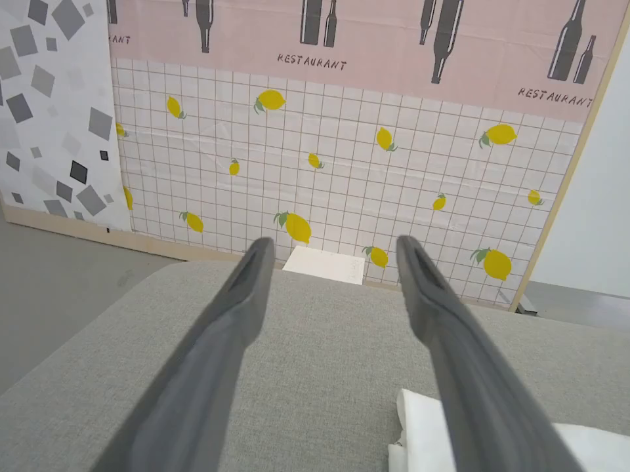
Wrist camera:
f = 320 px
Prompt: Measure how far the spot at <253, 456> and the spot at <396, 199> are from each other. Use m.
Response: about 0.767m

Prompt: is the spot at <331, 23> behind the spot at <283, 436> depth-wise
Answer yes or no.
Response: yes

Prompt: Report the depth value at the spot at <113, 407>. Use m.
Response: about 0.267m

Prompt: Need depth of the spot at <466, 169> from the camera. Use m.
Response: about 0.835m

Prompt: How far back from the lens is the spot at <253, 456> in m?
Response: about 0.244m

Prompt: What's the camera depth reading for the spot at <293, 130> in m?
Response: about 0.877m

